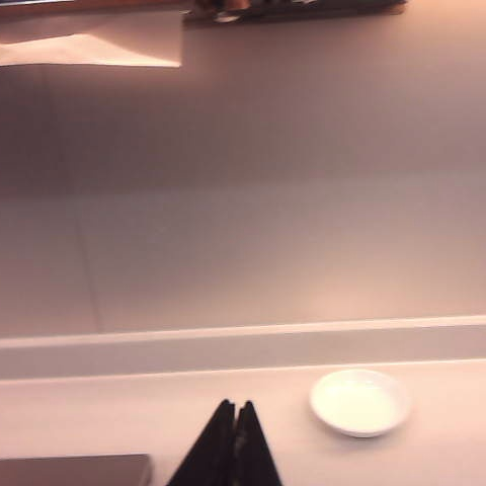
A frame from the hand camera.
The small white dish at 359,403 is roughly 10.4 cm across.
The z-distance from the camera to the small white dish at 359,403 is 49.6 cm.
